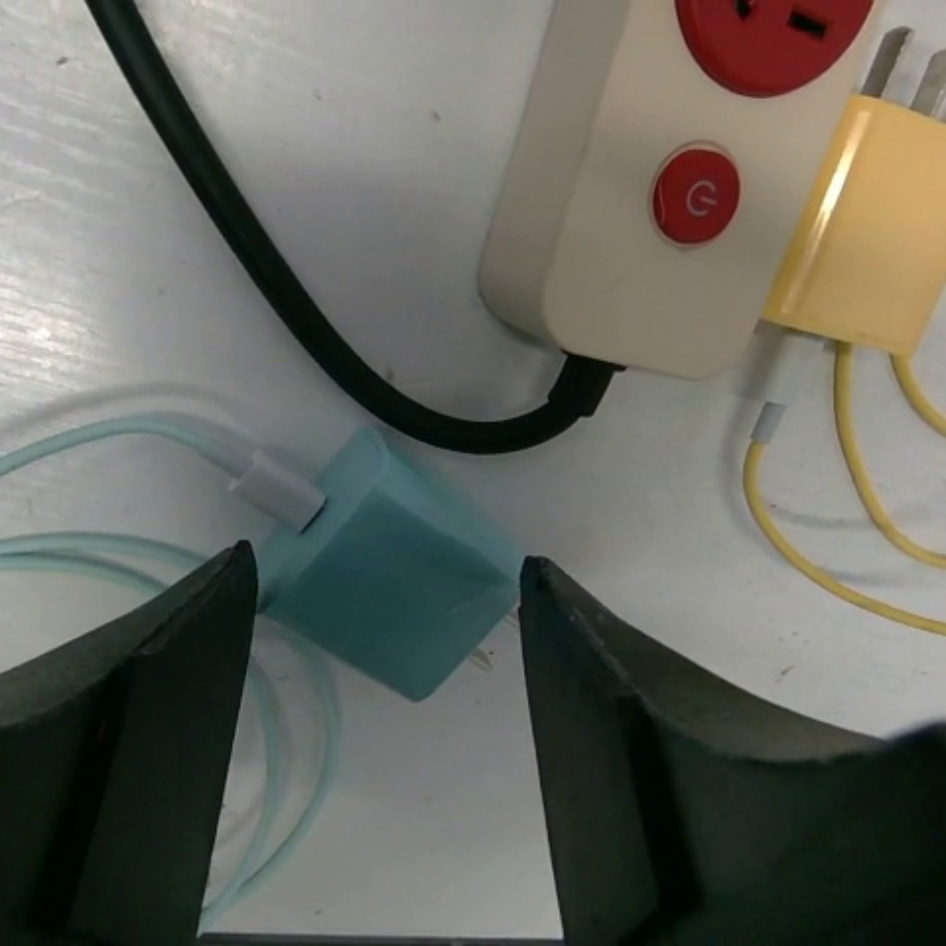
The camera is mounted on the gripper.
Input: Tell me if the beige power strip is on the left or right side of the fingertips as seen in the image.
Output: Right
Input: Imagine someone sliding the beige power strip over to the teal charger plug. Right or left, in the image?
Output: Left
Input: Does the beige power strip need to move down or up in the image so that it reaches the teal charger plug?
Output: Down
